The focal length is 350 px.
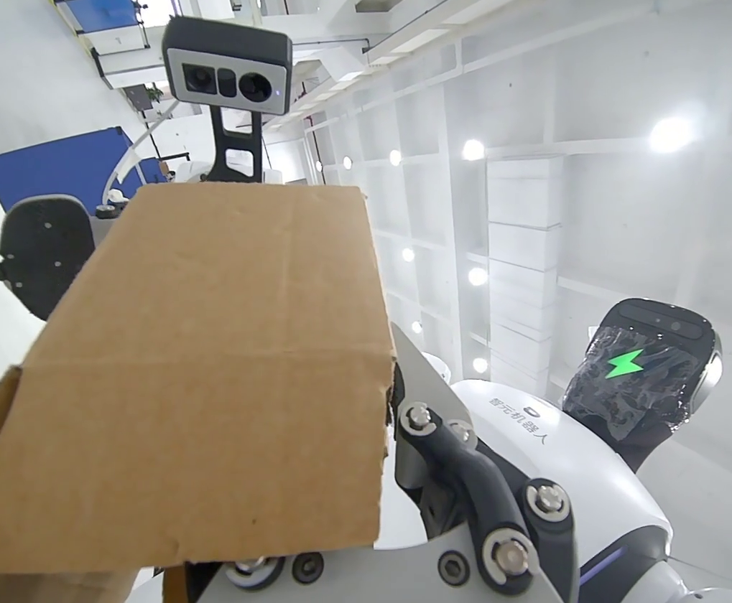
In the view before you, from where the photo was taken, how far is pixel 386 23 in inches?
251.70

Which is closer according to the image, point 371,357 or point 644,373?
point 371,357

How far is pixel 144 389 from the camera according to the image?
0.198ft

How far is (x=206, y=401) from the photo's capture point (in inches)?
2.37

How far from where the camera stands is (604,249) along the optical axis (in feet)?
16.347

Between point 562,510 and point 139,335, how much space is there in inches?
3.73

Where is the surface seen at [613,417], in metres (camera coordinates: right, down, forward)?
(0.335, 0.155, 0.432)

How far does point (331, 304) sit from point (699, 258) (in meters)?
5.716

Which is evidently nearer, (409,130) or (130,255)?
(130,255)

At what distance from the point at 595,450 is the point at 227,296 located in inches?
15.77

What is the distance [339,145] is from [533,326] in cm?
622.2

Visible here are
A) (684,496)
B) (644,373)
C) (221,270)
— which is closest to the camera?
(221,270)

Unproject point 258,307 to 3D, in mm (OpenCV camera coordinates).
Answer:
(-22, 1, 73)

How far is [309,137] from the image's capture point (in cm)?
873.6

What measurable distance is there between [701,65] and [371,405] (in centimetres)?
585.9

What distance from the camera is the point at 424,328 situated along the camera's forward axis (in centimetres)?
801.2

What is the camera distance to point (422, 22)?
5.187m

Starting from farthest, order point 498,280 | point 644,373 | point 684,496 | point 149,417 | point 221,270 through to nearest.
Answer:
point 498,280 > point 684,496 > point 644,373 > point 221,270 > point 149,417

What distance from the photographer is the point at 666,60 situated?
3.850 m

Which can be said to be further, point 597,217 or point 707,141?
point 597,217

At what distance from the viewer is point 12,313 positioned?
0.449 m

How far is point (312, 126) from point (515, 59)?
4978mm

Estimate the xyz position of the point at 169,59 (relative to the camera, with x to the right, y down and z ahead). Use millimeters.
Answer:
(-103, -126, 184)
